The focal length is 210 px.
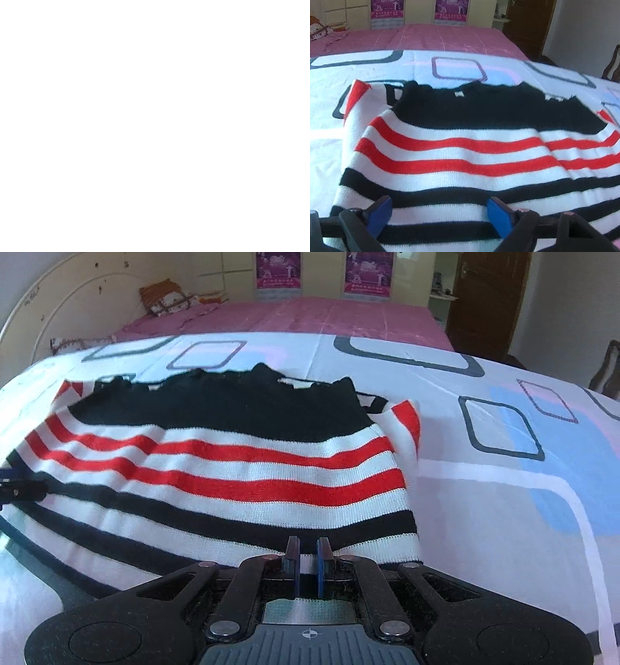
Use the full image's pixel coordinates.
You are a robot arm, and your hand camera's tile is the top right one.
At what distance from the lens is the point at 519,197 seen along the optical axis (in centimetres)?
16.8

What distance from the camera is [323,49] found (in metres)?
1.195

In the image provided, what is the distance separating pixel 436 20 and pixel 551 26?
2.040m

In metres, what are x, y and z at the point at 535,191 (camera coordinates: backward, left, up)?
(-0.176, -0.067, -0.058)

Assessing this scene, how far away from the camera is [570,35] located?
2.675 m

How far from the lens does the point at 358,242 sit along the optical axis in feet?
0.194

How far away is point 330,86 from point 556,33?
3614 mm

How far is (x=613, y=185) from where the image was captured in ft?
0.687

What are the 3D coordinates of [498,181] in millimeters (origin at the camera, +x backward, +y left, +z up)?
(-181, -31, -50)

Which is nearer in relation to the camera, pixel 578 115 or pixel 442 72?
pixel 578 115

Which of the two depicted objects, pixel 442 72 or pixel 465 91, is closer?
pixel 465 91

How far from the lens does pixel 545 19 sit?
2.926m

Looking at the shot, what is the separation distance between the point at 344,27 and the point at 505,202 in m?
2.443

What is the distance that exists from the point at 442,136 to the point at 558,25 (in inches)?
141.44

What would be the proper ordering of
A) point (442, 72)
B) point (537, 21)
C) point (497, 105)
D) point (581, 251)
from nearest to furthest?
1. point (581, 251)
2. point (497, 105)
3. point (442, 72)
4. point (537, 21)

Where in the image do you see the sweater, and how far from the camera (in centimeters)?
(473, 155), 20.5 centimeters

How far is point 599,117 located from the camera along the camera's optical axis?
1.177 feet

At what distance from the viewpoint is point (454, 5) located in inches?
84.97
